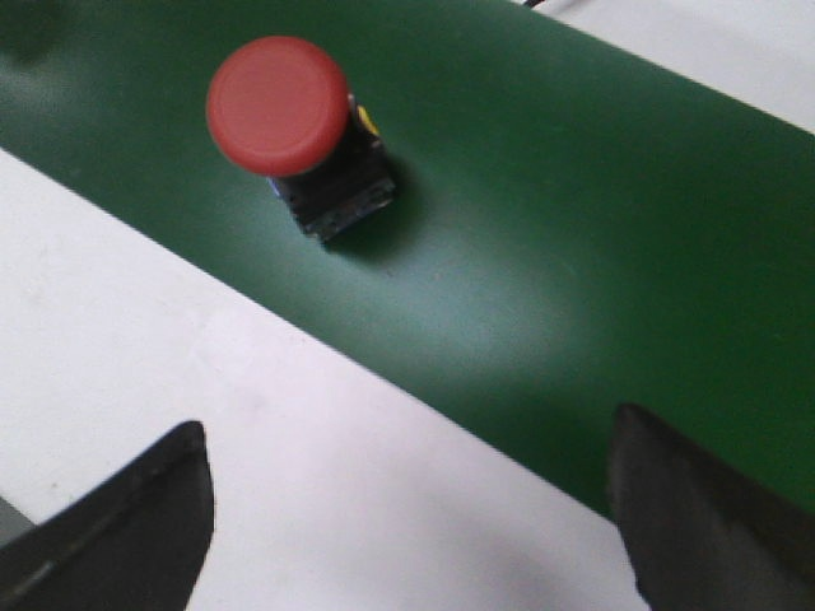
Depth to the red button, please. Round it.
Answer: 15 cm.
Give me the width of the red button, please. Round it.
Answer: 4 cm.
